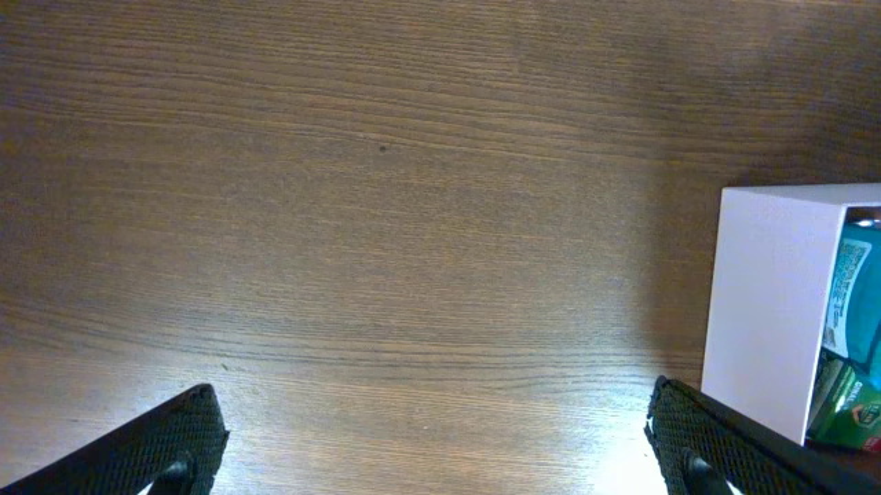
fingertips to the green soap bar at (845,403) under 20 cm? True or false? -> False
